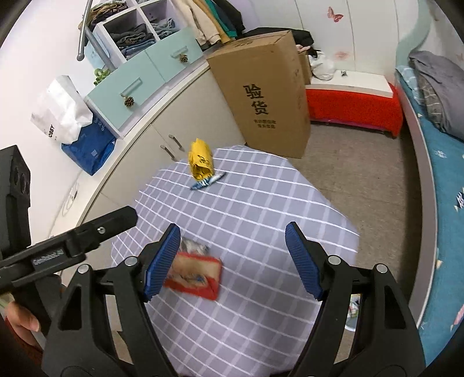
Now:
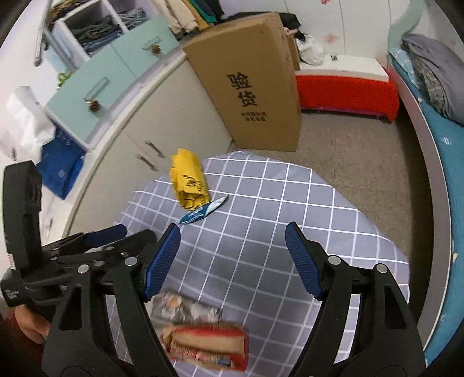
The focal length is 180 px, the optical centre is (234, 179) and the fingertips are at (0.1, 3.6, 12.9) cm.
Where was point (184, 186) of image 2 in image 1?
[197, 161]
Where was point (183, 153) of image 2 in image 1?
[199, 142]
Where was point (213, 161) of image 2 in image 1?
[220, 150]
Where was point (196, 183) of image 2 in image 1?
[205, 161]
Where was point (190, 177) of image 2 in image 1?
[202, 157]
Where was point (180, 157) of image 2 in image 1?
[197, 144]
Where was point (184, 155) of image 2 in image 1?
[200, 143]
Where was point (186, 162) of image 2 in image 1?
[200, 148]
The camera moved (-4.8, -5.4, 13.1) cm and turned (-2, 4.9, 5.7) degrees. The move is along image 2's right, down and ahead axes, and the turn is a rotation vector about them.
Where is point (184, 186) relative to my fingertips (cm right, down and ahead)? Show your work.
In image 1: (197, 161)
Lens distortion: small
Corrected for the turn = (197, 161) rotated by (2, -4.9, -5.7) degrees = (178, 159)
Shift in y = 159 - 186 = -27 px
Pixels from centre = 159 - 179 = -20 px
Depth = (focal length · move down - pixels from centre · move ahead) / shift = (180 · (-5.4) - (-20) · 13.1) / (-27) = (-972 - (-262)) / (-27) = -710 / (-27) = 26.3 cm
Right of the camera ≈ -7.5 cm
Down from the camera ≈ 1.0 cm
Offset = (right, down, depth) - fingertips = (-7.5, 1.0, 26.3) - (0.1, 3.6, 12.9) = (-7.6, -2.6, 13.4) cm
Between the fingers? no
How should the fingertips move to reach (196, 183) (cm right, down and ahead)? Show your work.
In image 1: (205, 161)
Lens distortion: small
Corrected for the turn = (205, 161) rotated by (2, -4.9, -5.7) degrees = (187, 158)
Shift in y = 158 - 183 = -25 px
Pixels from centre = 158 - 179 = -21 px
Depth = (focal length · move down - pixels from centre · move ahead) / shift = (180 · (-5.4) - (-21) · 13.1) / (-25) = (-972 - (-275.1)) / (-25) = -696.9 / (-25) = 27.9 cm
Right of the camera = (x - centre x) · depth / focal length = (196 - 234) · 27.9 / 180 = -5.9 cm
Down from the camera = (y - centre y) · depth / focal length = (183 - 179) · 27.9 / 180 = 0.6 cm
Offset = (right, down, depth) - fingertips = (-5.9, 0.6, 27.9) - (0.1, 3.6, 12.9) = (-6.0, -3.0, 15.0) cm
Between the fingers? no
